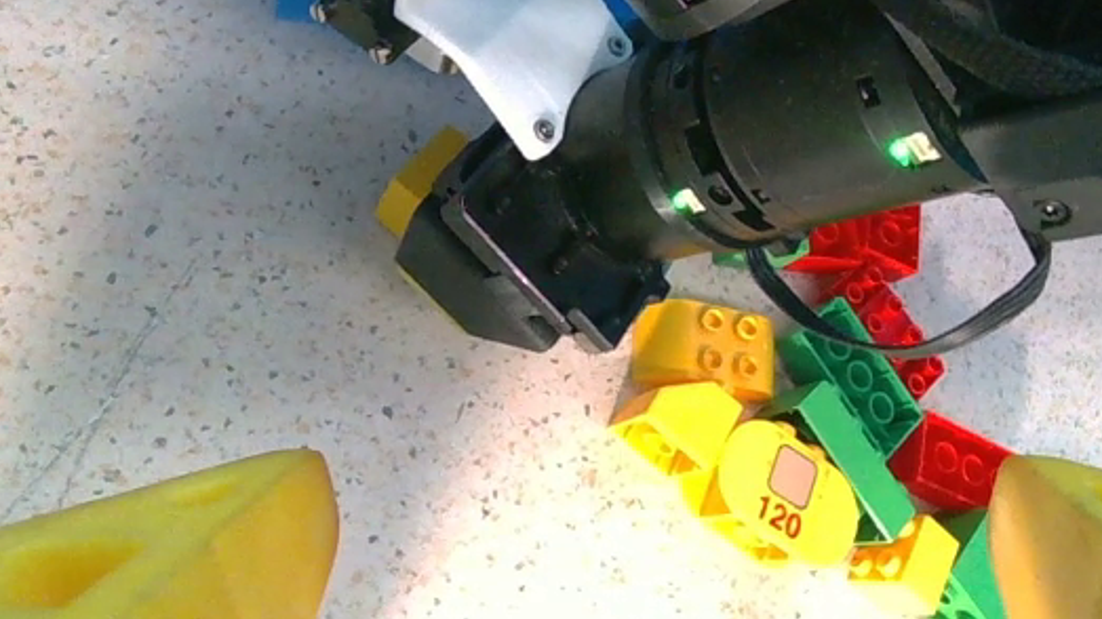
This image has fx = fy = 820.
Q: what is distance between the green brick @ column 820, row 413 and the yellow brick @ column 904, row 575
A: 6.8 cm.
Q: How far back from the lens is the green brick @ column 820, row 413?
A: 31.9 cm.
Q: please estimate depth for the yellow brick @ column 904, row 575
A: 30.9 cm.
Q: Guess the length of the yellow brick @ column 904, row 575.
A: 4.0 cm.
